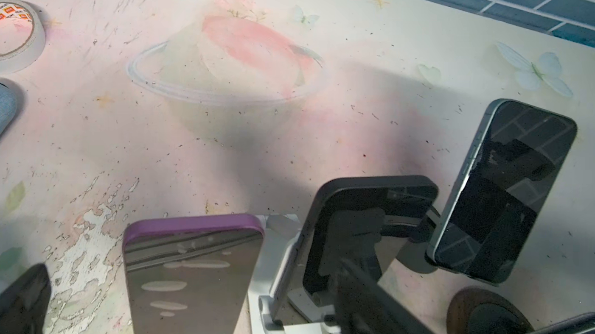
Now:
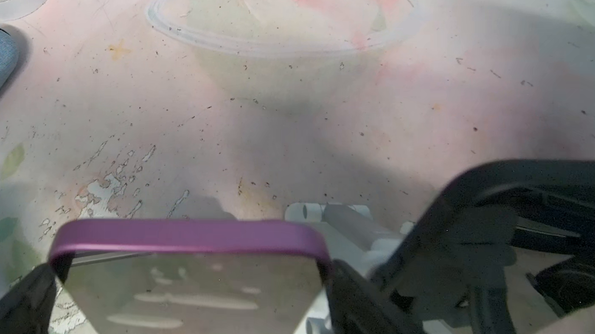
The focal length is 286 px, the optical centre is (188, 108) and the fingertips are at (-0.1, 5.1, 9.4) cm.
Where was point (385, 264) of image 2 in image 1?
[298, 240]
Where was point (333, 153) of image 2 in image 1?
[272, 177]
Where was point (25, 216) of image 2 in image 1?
[29, 245]
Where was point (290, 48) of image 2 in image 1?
[239, 98]
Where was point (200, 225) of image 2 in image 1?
[194, 219]
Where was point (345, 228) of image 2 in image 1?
[280, 229]
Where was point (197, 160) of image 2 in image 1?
[172, 188]
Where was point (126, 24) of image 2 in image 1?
[110, 79]
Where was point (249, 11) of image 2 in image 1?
[208, 69]
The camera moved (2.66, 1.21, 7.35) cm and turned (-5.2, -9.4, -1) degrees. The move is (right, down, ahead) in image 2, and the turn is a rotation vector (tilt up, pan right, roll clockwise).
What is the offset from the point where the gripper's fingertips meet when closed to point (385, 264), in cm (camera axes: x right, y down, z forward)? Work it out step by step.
Match in image 1: (298, 240)
Lens distortion: small, but non-square pixels can throw off triangulation
Estimated depth: about 10.4 cm
Right of the camera: about 7.2 cm
Down from the camera: about 5.3 cm
From the fingertips = (right, down, depth) - fingertips = (7.2, 5.3, 10.4) - (-0.1, 5.1, 9.4) = (7.3, 0.2, 1.0) cm
Would closing now pinch that exact spot? no
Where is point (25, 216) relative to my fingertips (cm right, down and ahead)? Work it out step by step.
Match in image 1: (29, 245)
Lens distortion: small
Without the rotation = (29, 245) rotated by (5.2, 9.4, 1) degrees = (88, 204)
Disparity in x = 88 - 25 = 63 px
Pixels from centre = 88 - 188 = -100 px
Depth = (focal length * move right - pixels from centre * move ahead) / disparity = (286 * 2.66 - (-100) * 7.35) / 63 = (760.76 - (-735)) / 63 = 1495.76 / 63 = 23.7 cm
Right of the camera: about -13.4 cm
Down from the camera: about 8.3 cm
From the fingertips = (right, down, depth) - fingertips = (-13.4, 8.3, 23.7) - (-0.1, 5.1, 9.4) = (-13.3, 3.2, 14.3) cm
Would closing now pinch that exact spot? no
